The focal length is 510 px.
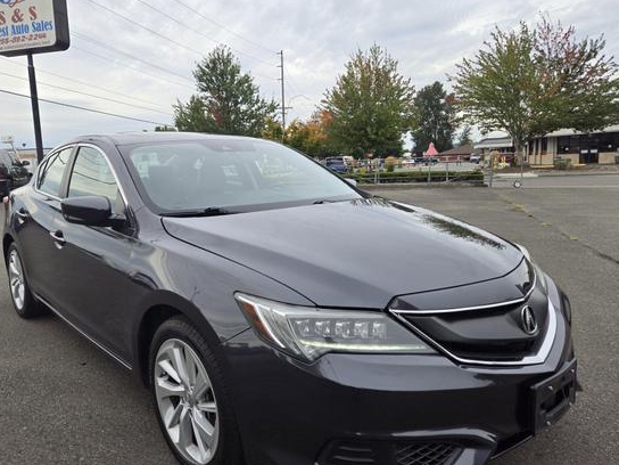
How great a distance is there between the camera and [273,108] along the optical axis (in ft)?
132

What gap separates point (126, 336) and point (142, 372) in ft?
0.64

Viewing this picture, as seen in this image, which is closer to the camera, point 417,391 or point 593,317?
point 417,391

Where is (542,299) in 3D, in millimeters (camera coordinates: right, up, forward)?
(995, -284, 2227)

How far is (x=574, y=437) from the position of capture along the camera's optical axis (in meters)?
2.54

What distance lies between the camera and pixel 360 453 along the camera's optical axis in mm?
1737

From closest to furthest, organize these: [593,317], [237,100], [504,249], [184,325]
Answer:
[184,325] < [504,249] < [593,317] < [237,100]

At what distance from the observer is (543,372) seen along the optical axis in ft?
6.24

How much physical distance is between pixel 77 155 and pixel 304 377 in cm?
264

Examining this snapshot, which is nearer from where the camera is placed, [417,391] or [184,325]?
[417,391]

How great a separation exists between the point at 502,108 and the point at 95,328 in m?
38.4

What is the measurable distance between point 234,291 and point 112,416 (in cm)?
138

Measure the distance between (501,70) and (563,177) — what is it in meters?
11.5

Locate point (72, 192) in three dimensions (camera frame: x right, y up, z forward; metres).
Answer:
(-1.62, 0.28, 3.47)

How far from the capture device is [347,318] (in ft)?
5.88

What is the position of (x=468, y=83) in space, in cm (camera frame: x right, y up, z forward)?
(1172, 1098, 3796)

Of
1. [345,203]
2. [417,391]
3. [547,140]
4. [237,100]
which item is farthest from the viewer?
[547,140]

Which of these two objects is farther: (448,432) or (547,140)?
(547,140)

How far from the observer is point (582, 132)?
41.1 m

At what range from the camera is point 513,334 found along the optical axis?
1896 millimetres

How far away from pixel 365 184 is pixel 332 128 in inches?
458

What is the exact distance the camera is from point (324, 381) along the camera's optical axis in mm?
1712

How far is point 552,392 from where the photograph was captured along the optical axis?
1.94 metres
